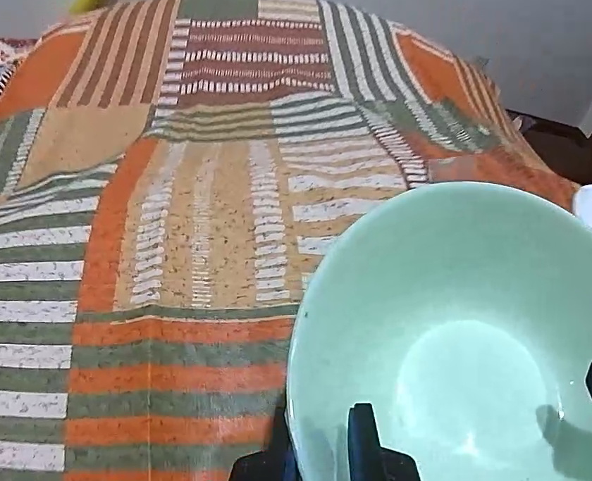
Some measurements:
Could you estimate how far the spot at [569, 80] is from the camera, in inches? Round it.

67 inches.

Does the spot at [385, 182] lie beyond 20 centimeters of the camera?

Yep.

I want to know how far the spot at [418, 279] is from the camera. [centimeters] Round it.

15 centimeters.

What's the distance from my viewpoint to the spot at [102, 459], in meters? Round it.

0.16 meters.

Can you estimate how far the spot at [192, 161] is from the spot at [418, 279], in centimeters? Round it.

19 centimeters.

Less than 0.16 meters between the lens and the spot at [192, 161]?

Nope.

